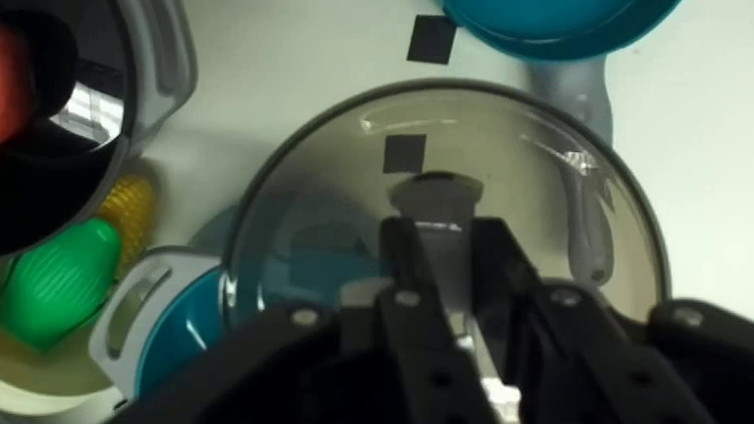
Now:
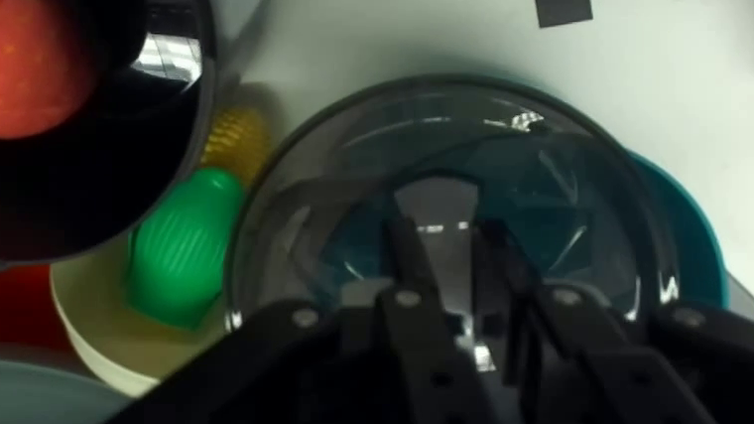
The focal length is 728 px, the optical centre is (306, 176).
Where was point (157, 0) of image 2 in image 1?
[90, 74]
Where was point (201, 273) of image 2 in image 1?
[66, 305]
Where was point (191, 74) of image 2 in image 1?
[107, 138]
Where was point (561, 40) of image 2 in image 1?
hidden
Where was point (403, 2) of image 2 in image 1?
[286, 127]
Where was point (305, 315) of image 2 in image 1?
on the gripper
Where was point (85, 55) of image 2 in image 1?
[20, 103]
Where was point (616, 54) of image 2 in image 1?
hidden
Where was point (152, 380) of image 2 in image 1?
out of view
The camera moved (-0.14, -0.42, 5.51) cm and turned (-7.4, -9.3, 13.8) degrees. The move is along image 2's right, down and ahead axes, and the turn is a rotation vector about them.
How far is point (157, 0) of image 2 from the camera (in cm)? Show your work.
Match in image 1: (90, 74)
Lens distortion: small
With the camera's turn undone = (90, 74) rotated by (7.4, 9.3, -13.8) degrees = (181, 23)
Shift in x = 181 - 157 = 24 px
Pixels from centre = 181 - 306 = -125 px
Depth = (focal length × move right - pixels from centre × move ahead) / shift = (728 × (-0.14) - (-125) × 5.51) / 24 = (-101.92 - (-688.75)) / 24 = 586.83 / 24 = 24.5 cm
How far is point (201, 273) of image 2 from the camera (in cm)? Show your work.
Match in image 1: (66, 305)
Lens distortion: small
With the camera's turn undone = (66, 305) rotated by (7.4, 9.3, -13.8) degrees = (218, 244)
Shift in y = 244 - 273 = -29 px
Pixels from centre = 244 - 176 = 68 px
Depth = (focal length × move down - pixels from centre × move ahead) / shift = (728 × (-0.42) - 68 × 5.51) / (-29) = (-305.76 - 374.68) / (-29) = -680.44 / (-29) = 23.5 cm
